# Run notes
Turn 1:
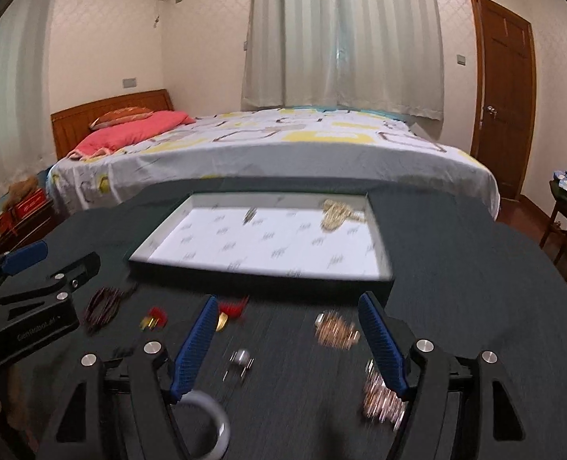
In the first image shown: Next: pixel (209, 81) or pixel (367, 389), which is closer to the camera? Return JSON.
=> {"estimate": "pixel (367, 389)"}
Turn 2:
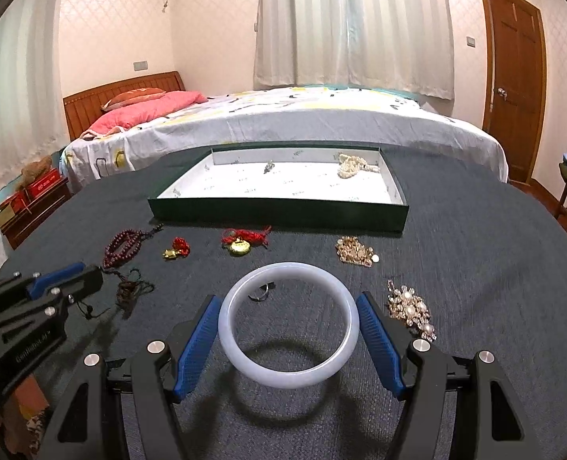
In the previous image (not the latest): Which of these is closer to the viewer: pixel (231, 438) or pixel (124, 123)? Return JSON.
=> {"estimate": "pixel (231, 438)"}
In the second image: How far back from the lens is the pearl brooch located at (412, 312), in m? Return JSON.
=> {"estimate_m": 0.149}
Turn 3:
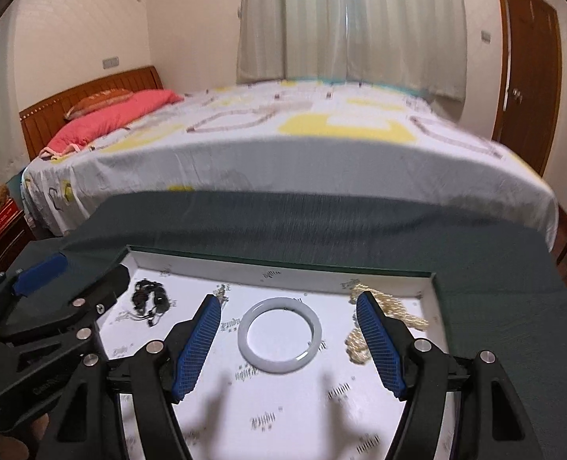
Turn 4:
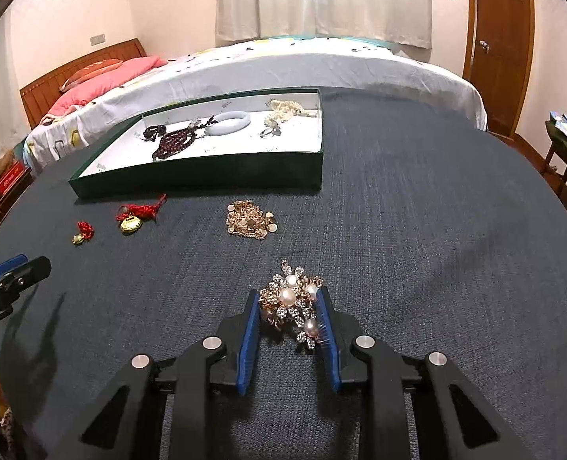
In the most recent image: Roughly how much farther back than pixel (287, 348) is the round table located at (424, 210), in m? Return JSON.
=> {"estimate_m": 0.063}
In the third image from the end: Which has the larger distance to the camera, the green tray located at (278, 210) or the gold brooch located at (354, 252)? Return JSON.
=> {"estimate": "green tray"}
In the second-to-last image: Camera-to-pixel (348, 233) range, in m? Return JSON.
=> {"estimate_m": 0.307}
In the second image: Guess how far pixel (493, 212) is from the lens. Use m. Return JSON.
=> {"estimate_m": 0.273}
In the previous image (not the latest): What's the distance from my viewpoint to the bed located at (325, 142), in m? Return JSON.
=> {"estimate_m": 0.371}
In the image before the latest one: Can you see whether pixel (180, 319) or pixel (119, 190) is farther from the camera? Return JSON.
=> {"estimate": "pixel (119, 190)"}
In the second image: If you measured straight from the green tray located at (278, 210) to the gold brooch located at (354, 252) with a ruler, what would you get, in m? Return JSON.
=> {"estimate_m": 0.095}
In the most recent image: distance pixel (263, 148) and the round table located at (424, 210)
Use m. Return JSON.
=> {"estimate_m": 0.180}
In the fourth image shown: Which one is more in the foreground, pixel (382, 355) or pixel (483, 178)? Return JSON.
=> {"estimate": "pixel (382, 355)"}
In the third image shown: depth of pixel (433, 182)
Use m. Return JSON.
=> {"estimate_m": 0.341}
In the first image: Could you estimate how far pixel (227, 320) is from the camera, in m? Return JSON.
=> {"estimate_m": 0.229}
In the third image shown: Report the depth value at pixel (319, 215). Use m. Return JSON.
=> {"estimate_m": 0.339}
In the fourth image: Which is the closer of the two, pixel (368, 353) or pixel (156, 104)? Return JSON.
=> {"estimate": "pixel (368, 353)"}
